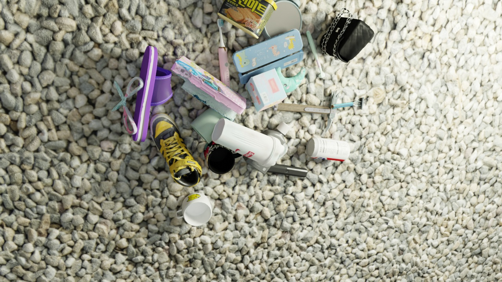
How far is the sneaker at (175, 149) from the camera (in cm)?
105.9
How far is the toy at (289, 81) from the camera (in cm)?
110.8
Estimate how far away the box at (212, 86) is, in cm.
102.6
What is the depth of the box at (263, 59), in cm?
104.9
